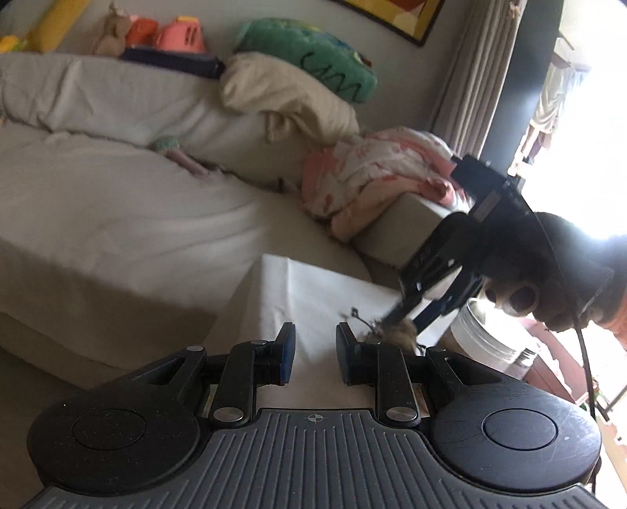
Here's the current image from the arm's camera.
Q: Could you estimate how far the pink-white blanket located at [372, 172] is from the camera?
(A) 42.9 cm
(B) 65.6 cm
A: B
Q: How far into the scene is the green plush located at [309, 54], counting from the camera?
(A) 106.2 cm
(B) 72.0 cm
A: B
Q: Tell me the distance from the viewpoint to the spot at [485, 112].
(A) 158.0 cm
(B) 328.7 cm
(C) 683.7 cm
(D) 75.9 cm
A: D
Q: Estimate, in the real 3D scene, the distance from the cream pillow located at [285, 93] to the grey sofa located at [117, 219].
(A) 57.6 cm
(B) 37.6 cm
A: A
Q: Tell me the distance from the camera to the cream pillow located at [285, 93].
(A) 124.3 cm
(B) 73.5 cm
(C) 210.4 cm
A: B
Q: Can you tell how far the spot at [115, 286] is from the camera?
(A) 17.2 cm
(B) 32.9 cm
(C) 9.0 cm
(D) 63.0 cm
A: B
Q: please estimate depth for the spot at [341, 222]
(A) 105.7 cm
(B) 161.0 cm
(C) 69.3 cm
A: C
